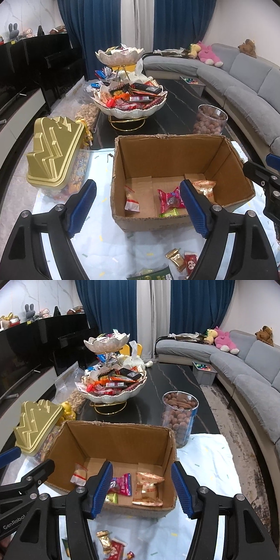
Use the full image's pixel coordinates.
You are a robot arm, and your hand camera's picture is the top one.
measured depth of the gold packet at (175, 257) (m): 0.189
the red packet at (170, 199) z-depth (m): 0.271
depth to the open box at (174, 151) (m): 0.269
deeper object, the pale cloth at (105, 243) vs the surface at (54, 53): surface at (54, 53)
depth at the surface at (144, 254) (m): 0.203
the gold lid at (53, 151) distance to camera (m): 0.245
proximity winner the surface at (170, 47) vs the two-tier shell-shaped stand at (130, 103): two-tier shell-shaped stand at (130, 103)
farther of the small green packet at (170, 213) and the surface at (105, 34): surface at (105, 34)
